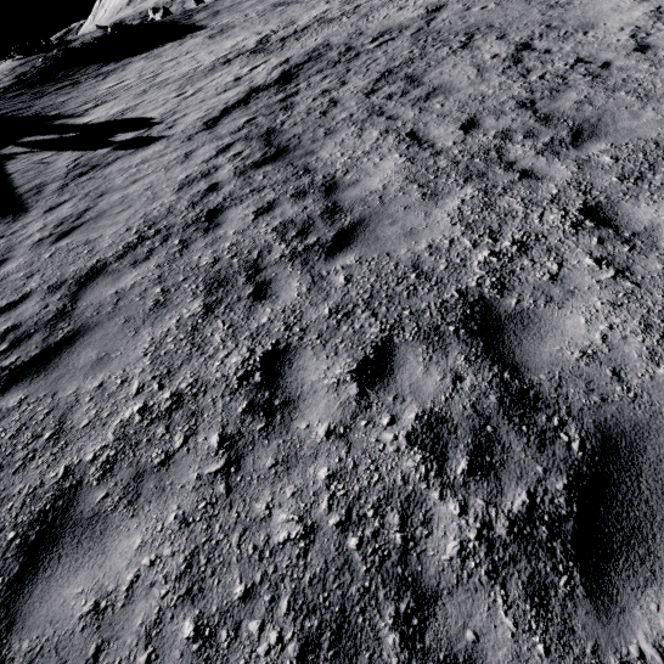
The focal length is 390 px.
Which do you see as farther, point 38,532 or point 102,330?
point 102,330

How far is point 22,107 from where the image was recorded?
23955 millimetres

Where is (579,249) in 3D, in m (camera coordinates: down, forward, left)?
(-0.90, 4.15, -2.71)

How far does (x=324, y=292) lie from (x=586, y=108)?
5.80 meters

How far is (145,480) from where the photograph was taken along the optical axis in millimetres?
3319

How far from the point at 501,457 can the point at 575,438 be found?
561mm

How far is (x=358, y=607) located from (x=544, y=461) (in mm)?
1576

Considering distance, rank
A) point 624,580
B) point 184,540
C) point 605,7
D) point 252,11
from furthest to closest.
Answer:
point 252,11
point 605,7
point 184,540
point 624,580

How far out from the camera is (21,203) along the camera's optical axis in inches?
386

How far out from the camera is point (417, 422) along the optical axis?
10.4 ft

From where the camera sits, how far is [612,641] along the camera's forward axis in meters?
2.05

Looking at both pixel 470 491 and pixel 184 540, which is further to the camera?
pixel 184 540

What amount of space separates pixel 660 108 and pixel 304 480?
7511 millimetres

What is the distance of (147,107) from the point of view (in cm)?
1573

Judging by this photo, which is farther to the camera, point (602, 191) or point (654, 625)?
point (602, 191)

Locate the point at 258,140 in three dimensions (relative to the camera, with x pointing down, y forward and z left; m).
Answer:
(-4.71, 9.47, 1.79)

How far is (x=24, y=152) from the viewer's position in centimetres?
1416

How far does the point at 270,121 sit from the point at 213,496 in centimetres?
1021

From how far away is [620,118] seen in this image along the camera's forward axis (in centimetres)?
587

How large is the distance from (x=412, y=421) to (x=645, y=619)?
5.57 feet

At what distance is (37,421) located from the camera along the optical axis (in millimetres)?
4113

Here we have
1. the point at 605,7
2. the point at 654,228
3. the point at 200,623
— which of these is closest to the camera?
the point at 200,623

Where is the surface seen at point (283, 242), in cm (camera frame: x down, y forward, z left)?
(-131, 568, 69)
